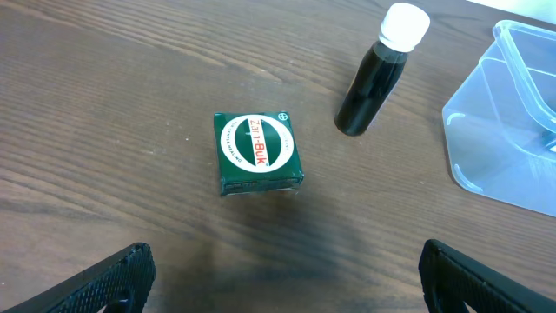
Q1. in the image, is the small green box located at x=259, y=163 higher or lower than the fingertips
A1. higher

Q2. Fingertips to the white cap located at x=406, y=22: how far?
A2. approx. 18 cm

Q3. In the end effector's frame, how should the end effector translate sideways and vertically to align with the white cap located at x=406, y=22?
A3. 9 cm to the right, 7 cm up

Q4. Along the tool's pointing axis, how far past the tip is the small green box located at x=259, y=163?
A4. approx. 11 cm

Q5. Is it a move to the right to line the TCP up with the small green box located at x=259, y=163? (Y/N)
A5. N

